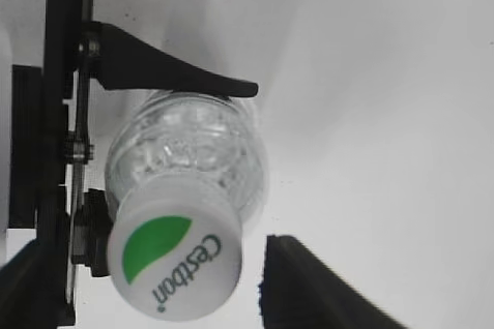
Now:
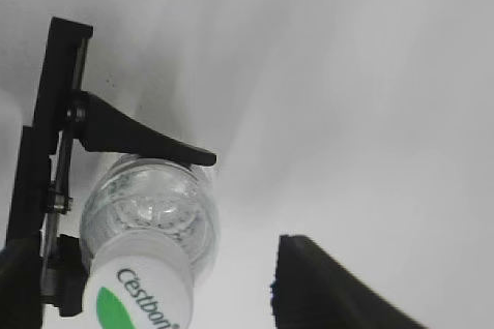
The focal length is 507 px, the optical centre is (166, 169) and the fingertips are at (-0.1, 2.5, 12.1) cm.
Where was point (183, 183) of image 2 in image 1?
[223, 118]
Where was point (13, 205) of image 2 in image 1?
[16, 154]
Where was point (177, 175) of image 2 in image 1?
[215, 109]
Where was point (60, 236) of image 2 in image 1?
[88, 191]
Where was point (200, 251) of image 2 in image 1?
[247, 194]
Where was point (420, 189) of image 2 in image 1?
out of view
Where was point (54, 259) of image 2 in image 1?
[81, 215]
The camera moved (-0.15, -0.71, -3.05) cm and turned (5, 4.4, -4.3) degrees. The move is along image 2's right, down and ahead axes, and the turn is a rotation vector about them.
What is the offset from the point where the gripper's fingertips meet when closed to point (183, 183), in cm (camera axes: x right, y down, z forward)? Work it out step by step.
In image 1: (223, 118)
Lens distortion: small
Without the rotation = (223, 118) rotated by (-5, -4.4, 4.3) degrees = (186, 165)
Shift in y = 165 - 183 = -18 px
Pixels from centre = 165 - 169 = -4 px
Depth = (focal length × move down - pixels from centre × move ahead) / shift = (507 × (-0.71) - (-4) × (-3.05)) / (-18) = (-359.97 - 12.2) / (-18) = -372.17 / (-18) = 20.7 cm
Right of the camera = (x - centre x) × depth / focal length = (183 - 166) × 20.7 / 507 = 0.7 cm
Down from the camera = (y - centre y) × depth / focal length = (183 - 169) × 20.7 / 507 = 0.6 cm
From the fingertips = (right, down, depth) - fingertips = (0.7, 0.6, 20.7) - (-0.1, 2.5, 12.1) = (0.8, -1.9, 8.6) cm
Would the fingertips close on that exact spot? no
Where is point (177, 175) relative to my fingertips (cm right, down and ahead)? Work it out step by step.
In image 1: (215, 109)
Lens distortion: small
Without the rotation = (215, 109) rotated by (-5, -4.4, 4.3) degrees = (178, 156)
Shift in y = 156 - 175 = -19 px
Pixels from centre = 156 - 169 = -13 px
Depth = (focal length × move down - pixels from centre × move ahead) / shift = (507 × (-0.71) - (-13) × (-3.05)) / (-19) = (-359.97 - 39.65) / (-19) = -399.62 / (-19) = 21.0 cm
Right of the camera = (x - centre x) × depth / focal length = (177 - 166) × 21.0 / 507 = 0.5 cm
Down from the camera = (y - centre y) × depth / focal length = (175 - 169) × 21.0 / 507 = 0.2 cm
From the fingertips = (right, down, depth) - fingertips = (0.5, 0.2, 21.0) - (-0.1, 2.5, 12.1) = (0.6, -2.3, 8.9) cm
Would the fingertips close on that exact spot? no
